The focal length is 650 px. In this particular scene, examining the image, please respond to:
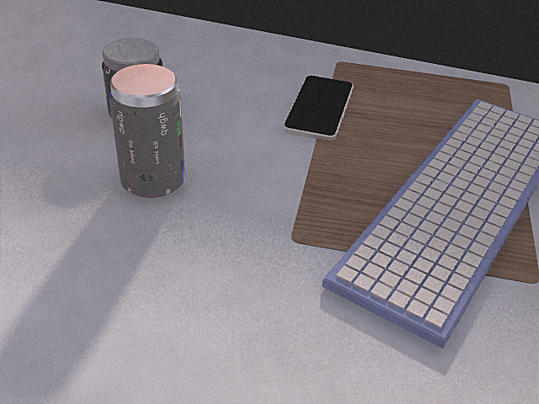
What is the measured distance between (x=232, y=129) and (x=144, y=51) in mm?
150

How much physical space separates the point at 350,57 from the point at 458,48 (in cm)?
38.8

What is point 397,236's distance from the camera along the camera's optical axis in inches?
27.12

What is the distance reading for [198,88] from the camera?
93.8 cm

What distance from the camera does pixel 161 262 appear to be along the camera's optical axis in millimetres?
670

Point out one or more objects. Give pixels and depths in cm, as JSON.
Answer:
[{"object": "keyboard", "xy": [444, 225], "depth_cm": 70.6}, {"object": "phone", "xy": [318, 108], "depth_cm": 89.4}]

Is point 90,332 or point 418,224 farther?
point 418,224

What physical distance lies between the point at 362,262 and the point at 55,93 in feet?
1.70

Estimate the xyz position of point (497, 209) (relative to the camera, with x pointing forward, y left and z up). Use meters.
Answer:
(0.729, -0.257, -0.009)

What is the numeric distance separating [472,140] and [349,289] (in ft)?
1.04

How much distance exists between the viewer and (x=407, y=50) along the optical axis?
1.35m

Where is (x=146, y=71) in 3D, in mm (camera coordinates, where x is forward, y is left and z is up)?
(697, 132, 141)

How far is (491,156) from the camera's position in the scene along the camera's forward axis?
2.672 ft

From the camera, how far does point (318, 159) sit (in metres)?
0.82

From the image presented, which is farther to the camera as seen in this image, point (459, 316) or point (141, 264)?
point (141, 264)

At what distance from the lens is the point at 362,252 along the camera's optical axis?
0.67m

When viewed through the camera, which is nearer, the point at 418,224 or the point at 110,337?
the point at 110,337

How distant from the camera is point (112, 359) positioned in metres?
0.57
